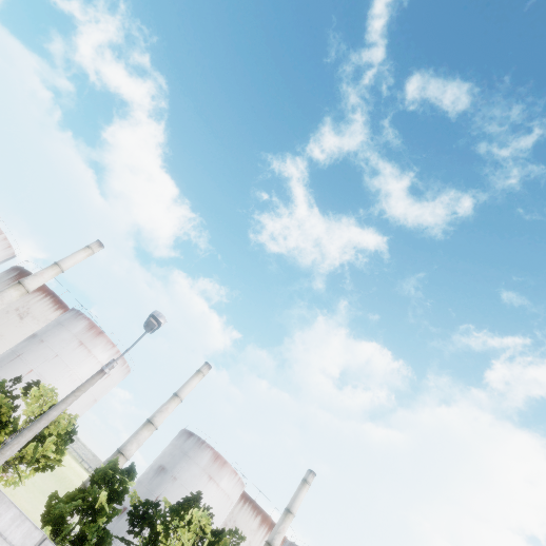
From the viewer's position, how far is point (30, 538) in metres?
15.6

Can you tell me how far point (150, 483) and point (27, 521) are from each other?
34694mm

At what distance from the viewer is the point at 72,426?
20302 millimetres

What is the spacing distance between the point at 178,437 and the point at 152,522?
102 feet

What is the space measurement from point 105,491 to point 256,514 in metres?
73.1

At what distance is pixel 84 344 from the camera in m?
45.7

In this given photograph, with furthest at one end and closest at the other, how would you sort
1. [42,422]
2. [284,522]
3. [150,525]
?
1. [284,522]
2. [150,525]
3. [42,422]

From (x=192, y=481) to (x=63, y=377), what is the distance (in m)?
21.4

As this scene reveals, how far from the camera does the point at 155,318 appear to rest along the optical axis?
9.86 m

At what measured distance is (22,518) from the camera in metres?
15.8

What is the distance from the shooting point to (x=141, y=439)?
4593 cm

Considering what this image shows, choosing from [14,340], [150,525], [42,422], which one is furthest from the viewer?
[14,340]

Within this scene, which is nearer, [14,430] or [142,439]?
[14,430]

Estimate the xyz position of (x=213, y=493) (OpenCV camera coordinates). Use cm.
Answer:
(-794, 2971, 4589)

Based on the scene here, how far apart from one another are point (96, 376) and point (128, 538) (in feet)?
142

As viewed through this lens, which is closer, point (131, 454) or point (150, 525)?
point (150, 525)

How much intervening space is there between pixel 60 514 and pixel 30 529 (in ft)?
13.5

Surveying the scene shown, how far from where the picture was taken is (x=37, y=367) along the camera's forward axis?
140 ft

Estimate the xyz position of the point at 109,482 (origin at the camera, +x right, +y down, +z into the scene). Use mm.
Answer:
(-10336, 13260, 21819)

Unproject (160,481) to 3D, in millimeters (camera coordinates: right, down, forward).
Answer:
(-14839, 27682, 45558)

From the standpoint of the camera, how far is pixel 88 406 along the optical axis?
154 feet

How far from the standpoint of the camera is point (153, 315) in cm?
986

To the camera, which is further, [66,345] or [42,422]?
[66,345]
